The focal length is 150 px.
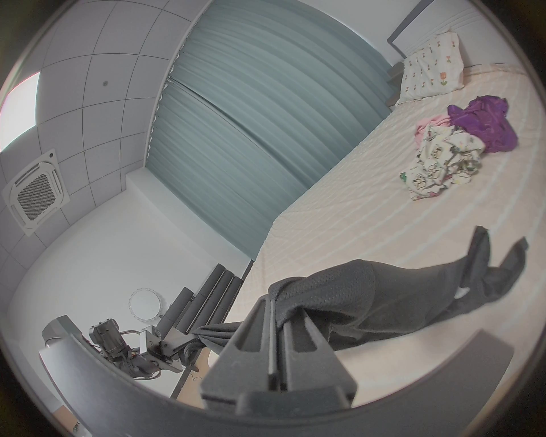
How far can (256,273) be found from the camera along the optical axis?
0.932 meters

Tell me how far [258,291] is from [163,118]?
105.67 inches

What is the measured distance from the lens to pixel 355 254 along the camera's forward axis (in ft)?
1.295

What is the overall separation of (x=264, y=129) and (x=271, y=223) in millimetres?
1279

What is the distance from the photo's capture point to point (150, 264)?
6.128 ft

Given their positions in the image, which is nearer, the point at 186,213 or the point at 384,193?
the point at 384,193

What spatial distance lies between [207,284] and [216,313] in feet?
1.480

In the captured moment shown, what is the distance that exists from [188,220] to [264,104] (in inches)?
84.28

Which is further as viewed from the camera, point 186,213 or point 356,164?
point 186,213

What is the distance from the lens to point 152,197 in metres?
2.129

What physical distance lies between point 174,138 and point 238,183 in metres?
1.266

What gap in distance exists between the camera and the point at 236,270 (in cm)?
246.8

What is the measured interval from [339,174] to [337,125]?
0.721 m

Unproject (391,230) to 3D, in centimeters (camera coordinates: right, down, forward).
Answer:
(32.1, 3.1, 33.2)

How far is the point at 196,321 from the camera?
159.3 cm

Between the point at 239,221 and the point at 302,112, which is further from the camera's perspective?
the point at 239,221

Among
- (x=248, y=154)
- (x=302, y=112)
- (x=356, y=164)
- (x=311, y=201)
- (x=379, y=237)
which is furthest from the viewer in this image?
(x=248, y=154)

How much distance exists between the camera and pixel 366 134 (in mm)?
1225

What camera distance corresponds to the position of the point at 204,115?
1.538m

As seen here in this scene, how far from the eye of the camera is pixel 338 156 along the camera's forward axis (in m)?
1.438

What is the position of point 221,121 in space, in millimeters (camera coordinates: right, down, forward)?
(-619, -1192, 1543)

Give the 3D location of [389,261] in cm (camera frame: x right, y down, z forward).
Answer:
(27.4, 9.9, 28.4)

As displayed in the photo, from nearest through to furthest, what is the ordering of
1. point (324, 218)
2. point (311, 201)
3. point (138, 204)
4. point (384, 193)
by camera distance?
point (384, 193)
point (324, 218)
point (311, 201)
point (138, 204)
